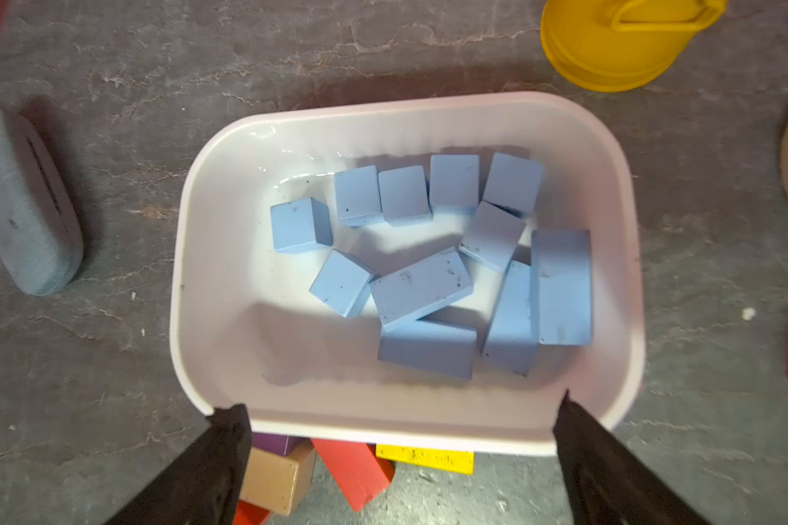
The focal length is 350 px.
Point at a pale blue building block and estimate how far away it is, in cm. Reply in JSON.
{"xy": [341, 285], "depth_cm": 21.6}
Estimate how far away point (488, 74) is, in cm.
25.1
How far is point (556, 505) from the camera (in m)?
0.208
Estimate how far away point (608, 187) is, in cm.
17.2
